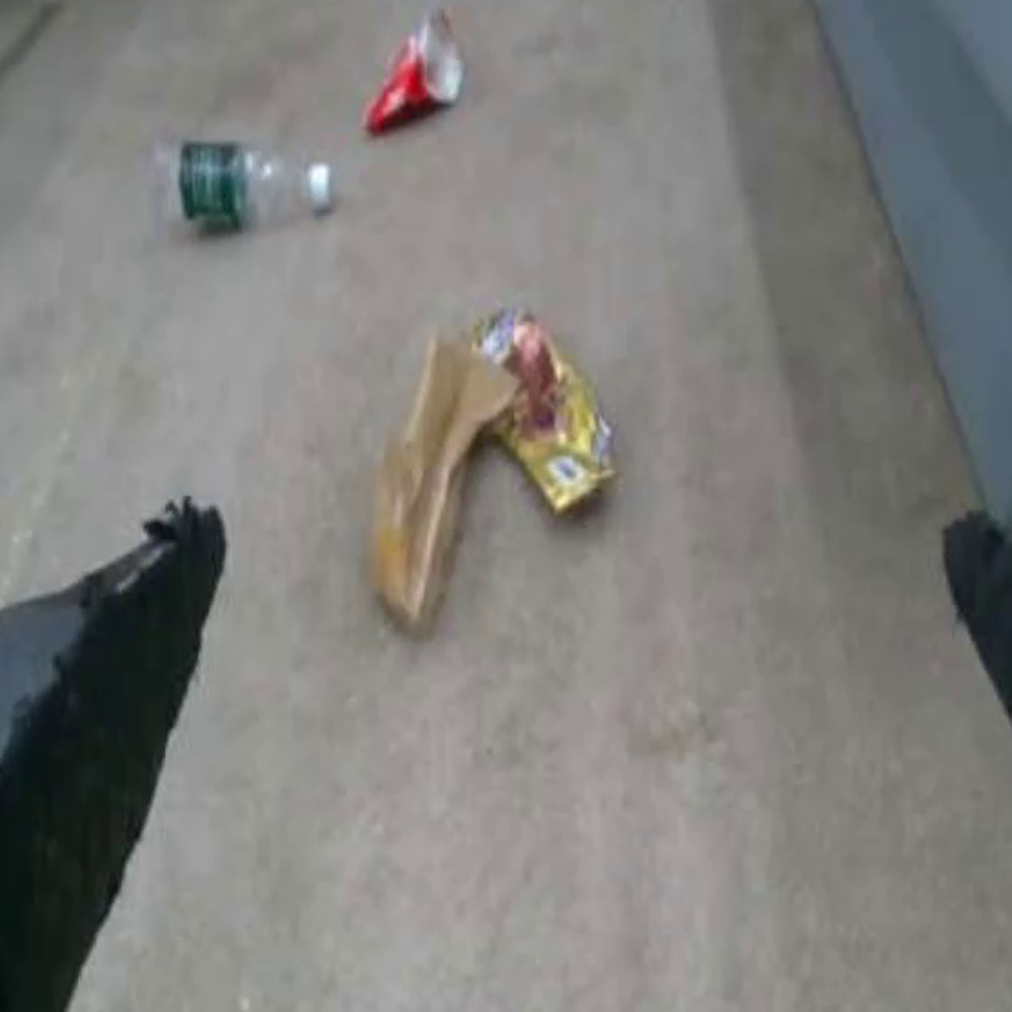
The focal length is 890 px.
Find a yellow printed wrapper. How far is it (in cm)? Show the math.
Pixel: (553, 427)
Edge pixels: (498, 438), (581, 373)
Apparent span = √((581 − 498)² + (438 − 373)²) = 105 px
Real span ≈ 7.9 cm
Distance = focal length × real span ÷ apparent span = 890 × 7.9 ÷ 105 = 67.0 cm
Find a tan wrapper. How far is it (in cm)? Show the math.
Pixel: (462, 391)
Edge pixels: (384, 599), (475, 352)
Apparent span = √((475 − 384)² + (599 − 352)²) = 263 px
Real span ≈ 17.4 cm
Distance = focal length × real span ÷ apparent span = 890 × 17.4 ÷ 263 = 58.9 cm
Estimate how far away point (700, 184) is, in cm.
85.5
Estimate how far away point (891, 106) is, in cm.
73.9
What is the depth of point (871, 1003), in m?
0.429
